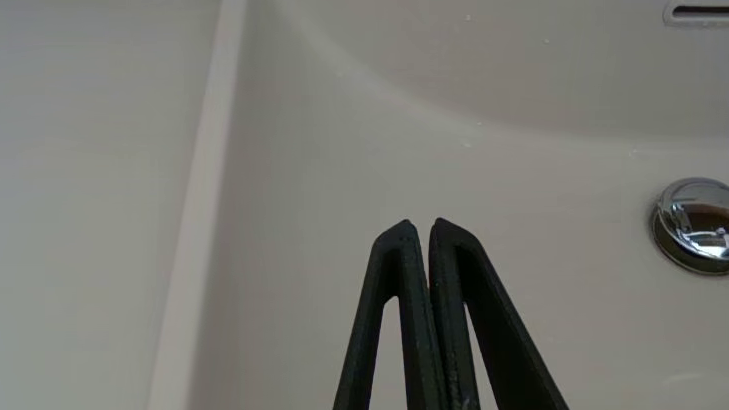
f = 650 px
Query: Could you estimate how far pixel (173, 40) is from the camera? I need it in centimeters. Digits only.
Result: 46.5
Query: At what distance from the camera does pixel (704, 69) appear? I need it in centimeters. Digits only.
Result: 46.4
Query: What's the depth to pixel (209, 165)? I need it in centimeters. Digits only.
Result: 29.5
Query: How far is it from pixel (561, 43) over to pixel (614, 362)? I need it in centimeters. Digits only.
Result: 21.6
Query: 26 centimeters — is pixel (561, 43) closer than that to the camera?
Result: no
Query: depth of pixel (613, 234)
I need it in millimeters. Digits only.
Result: 444
